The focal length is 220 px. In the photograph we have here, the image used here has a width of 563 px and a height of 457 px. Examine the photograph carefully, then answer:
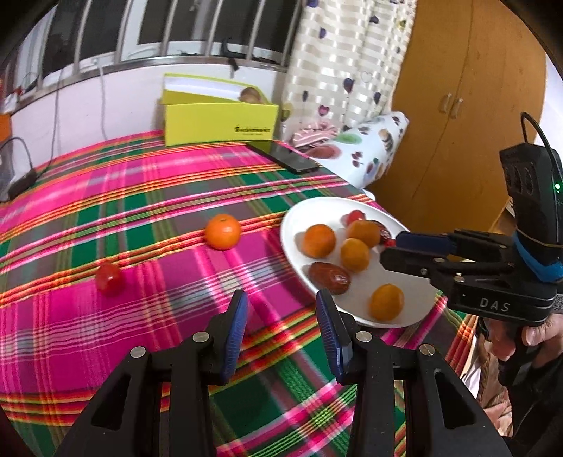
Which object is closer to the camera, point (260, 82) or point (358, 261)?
point (358, 261)

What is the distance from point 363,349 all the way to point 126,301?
183mm

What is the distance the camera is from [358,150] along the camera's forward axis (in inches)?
22.29

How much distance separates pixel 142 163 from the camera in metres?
0.324

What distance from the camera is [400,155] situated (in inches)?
33.69

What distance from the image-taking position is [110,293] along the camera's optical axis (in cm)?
13.9

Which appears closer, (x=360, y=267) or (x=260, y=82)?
(x=360, y=267)

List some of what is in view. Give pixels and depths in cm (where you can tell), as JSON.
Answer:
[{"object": "wooden wardrobe", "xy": [457, 105]}, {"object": "white plate", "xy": [299, 214], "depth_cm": 25.3}]

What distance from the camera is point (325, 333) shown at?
9.2 centimetres

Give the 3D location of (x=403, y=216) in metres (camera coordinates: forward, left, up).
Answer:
(0.939, -0.599, 0.111)

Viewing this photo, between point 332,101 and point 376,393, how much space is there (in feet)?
2.869

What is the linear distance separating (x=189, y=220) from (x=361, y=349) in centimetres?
22.6

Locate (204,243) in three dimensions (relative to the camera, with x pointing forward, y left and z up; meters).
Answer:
(0.216, 0.080, -0.005)

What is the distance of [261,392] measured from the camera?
0.408 feet

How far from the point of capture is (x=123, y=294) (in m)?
0.151

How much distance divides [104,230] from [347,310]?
11.00 inches

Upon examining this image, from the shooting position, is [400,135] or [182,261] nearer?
[182,261]

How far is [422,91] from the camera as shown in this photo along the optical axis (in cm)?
64.0
